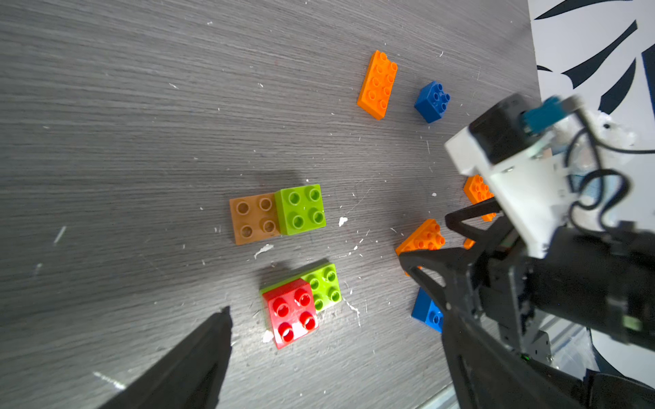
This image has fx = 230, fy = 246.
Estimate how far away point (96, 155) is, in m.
0.138
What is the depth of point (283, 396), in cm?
17.8
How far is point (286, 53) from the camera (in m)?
0.207
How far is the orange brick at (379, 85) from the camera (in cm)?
26.3
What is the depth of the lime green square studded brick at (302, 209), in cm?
17.0
